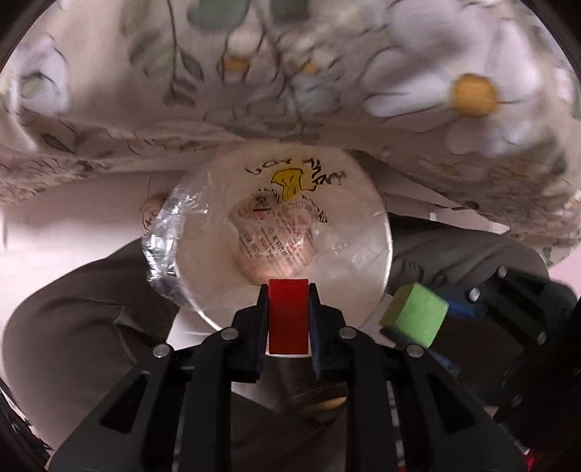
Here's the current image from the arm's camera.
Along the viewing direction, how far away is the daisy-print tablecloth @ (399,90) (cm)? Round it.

5

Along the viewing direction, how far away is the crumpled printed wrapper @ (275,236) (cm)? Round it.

50

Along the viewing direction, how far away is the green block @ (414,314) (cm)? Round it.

11

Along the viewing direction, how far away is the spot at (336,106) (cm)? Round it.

7

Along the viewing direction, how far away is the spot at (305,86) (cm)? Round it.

6

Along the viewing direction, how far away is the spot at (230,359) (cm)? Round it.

7

